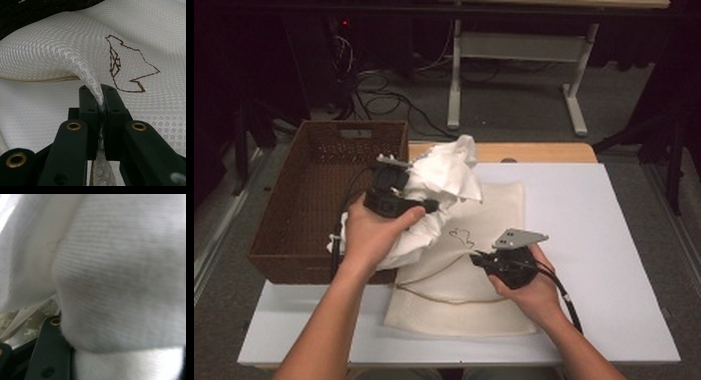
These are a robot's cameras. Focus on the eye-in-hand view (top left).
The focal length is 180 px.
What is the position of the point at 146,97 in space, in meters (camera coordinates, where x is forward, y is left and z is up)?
(0.159, -0.047, -0.004)

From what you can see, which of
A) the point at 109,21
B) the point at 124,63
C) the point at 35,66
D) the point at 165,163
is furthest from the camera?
the point at 109,21

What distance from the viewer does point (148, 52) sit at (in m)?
0.218

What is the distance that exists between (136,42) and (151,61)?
0.040 metres

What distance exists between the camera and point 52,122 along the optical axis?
0.510 feet

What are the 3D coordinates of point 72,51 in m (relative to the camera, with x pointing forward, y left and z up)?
(0.121, 0.014, 0.029)

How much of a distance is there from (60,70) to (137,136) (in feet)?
0.310

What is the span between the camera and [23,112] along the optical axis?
0.534ft

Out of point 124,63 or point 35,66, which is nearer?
point 35,66

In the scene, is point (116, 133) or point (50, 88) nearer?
point (116, 133)

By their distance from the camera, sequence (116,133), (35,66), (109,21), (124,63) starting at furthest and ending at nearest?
1. (109,21)
2. (124,63)
3. (35,66)
4. (116,133)

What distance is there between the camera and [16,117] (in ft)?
0.530

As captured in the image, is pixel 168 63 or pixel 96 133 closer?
pixel 96 133

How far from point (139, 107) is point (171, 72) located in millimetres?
81

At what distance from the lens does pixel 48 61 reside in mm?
137

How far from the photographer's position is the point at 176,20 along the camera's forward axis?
254 mm

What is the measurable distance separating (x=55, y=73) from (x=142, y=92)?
0.082m

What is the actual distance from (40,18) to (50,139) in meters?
0.160

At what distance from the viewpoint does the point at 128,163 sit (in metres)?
0.072

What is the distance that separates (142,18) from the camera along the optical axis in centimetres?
26.3

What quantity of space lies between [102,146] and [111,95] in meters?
0.026

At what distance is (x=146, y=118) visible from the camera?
0.127m

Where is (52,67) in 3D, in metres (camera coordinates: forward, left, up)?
(0.142, 0.033, 0.021)
